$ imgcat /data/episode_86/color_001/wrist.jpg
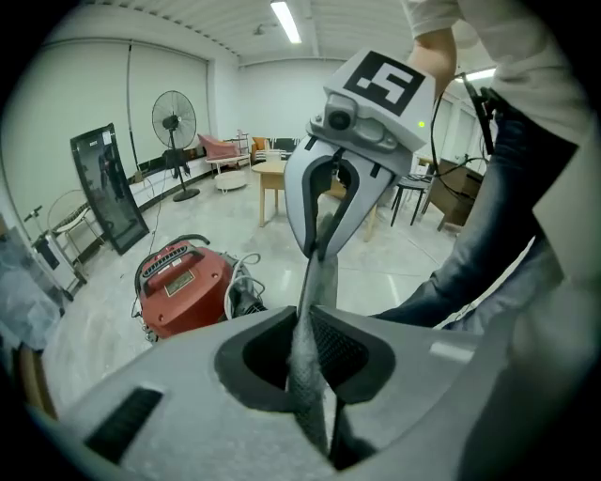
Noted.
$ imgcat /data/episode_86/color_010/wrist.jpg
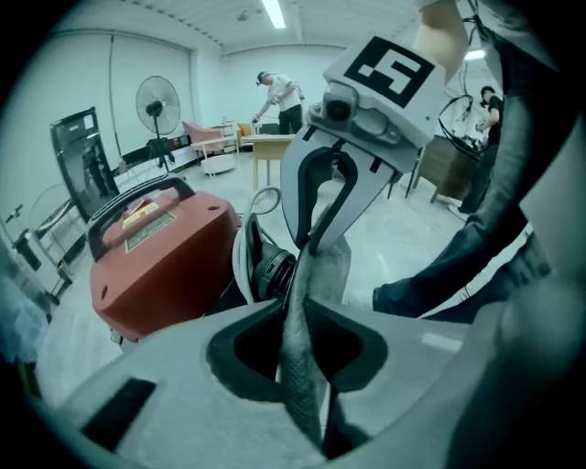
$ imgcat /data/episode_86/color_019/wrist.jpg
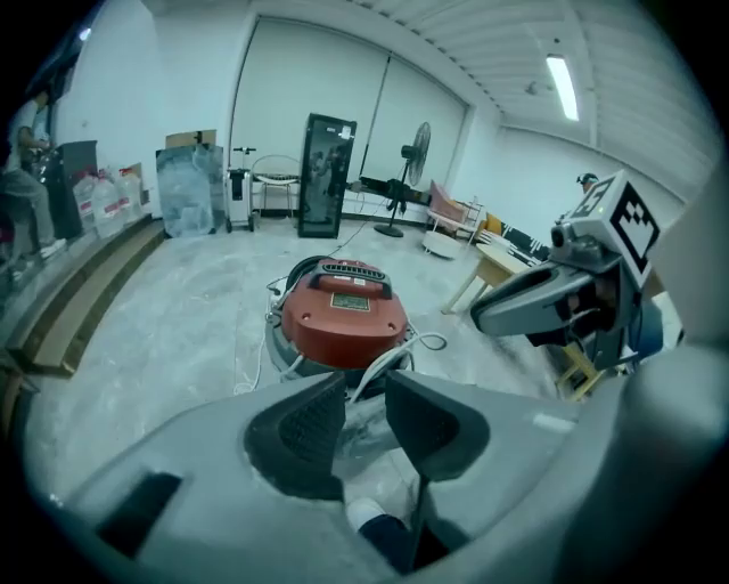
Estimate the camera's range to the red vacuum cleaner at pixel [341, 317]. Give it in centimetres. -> Roughly 22.8 centimeters from the viewpoint.
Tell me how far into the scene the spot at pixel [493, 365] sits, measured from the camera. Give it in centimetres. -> Estimated at 75.2 centimeters.
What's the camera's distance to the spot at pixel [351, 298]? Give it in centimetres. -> 27.0 centimeters or so.
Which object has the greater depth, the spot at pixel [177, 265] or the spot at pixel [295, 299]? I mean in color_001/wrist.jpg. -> Probably the spot at pixel [295, 299].
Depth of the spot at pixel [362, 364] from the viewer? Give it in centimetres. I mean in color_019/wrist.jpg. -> Roughly 22.7 centimeters.
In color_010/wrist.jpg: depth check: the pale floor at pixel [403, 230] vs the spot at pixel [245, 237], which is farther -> the pale floor at pixel [403, 230]
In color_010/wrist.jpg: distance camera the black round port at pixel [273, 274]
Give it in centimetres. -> Somewhere near 12.4 centimeters.
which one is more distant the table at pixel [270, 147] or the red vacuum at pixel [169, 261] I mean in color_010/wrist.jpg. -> Farther: the table
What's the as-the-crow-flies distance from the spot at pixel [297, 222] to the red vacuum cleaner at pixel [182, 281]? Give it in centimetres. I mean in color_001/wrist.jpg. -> It's about 25.6 centimeters.
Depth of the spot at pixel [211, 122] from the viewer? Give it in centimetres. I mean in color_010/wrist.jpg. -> Roughly 246.7 centimeters from the viewpoint.
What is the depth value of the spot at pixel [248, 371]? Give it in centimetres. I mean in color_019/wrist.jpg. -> I'd estimate 50.1 centimeters.
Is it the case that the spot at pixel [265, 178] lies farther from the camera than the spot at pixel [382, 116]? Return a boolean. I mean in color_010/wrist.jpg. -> True
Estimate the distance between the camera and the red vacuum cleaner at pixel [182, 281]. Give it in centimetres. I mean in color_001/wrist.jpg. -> The red vacuum cleaner at pixel [182, 281] sits about 21.4 centimeters away.
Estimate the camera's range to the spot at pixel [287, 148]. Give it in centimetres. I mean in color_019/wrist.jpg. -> Estimated at 164.8 centimeters.
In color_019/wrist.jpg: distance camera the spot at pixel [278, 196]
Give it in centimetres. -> The depth is 179.1 centimeters.
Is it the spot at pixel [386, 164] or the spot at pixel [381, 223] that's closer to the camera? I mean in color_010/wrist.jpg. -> Going with the spot at pixel [386, 164].
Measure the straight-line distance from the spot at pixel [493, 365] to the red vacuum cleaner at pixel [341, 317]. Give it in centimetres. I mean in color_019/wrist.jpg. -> It comes to 98.4 centimeters.
